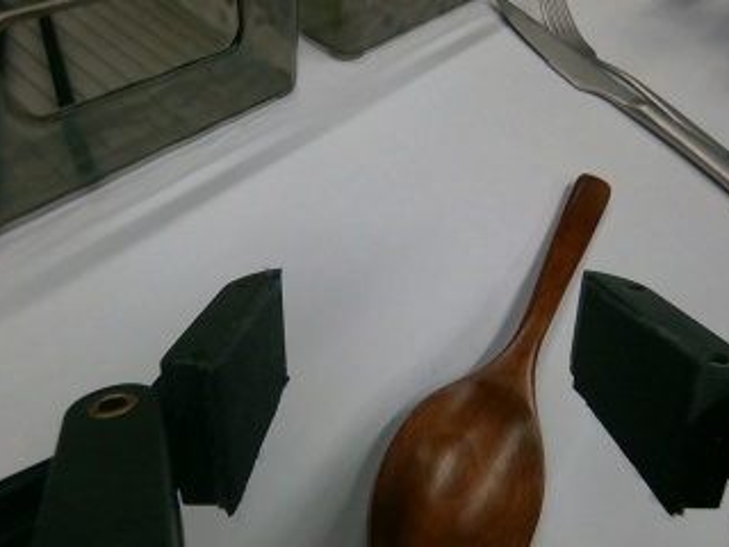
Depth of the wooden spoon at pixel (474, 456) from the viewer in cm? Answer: The depth is 12.4cm.
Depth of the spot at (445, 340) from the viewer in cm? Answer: The depth is 16.4cm.
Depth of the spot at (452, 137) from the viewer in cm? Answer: The depth is 23.0cm.
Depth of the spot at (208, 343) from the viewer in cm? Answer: The depth is 7.2cm.
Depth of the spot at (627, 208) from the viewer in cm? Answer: The depth is 21.3cm.
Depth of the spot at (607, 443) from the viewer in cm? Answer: The depth is 14.7cm.
